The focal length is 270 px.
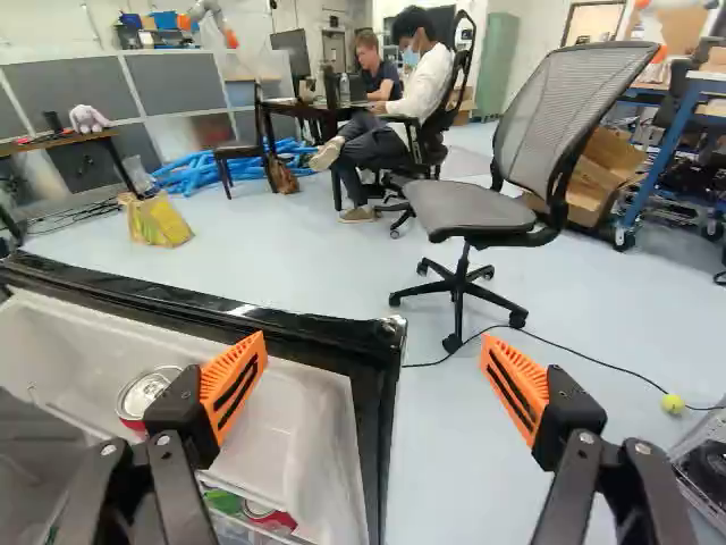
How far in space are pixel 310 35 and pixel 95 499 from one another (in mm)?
9401

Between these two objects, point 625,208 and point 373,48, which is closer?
point 625,208

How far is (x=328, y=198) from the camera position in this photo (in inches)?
104.20

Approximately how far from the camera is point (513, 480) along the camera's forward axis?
0.79 m

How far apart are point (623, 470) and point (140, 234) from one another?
263.1 cm

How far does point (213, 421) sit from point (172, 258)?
213.1 cm

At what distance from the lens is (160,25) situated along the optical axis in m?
2.60

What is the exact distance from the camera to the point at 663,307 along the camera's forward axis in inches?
54.08

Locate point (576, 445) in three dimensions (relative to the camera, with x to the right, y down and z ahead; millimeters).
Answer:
(77, 61, 102)

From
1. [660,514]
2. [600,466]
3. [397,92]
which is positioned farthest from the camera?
[397,92]

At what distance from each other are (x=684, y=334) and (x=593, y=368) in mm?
581

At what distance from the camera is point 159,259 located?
178.9 cm

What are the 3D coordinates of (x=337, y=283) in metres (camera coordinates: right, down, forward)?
(-0.219, -0.009, 1.563)

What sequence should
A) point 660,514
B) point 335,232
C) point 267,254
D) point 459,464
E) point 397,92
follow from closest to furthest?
1. point 660,514
2. point 459,464
3. point 267,254
4. point 335,232
5. point 397,92

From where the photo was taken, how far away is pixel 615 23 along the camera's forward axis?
13.381ft

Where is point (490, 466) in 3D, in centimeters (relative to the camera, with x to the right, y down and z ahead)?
(35.4, 55.6, 82.5)

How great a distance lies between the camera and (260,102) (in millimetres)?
2484

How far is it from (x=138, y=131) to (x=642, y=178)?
14.109ft

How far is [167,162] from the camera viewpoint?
2876 millimetres

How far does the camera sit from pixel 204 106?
293.7cm

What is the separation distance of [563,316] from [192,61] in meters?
4.00

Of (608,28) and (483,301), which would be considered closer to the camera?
(483,301)

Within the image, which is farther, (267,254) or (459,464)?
(267,254)
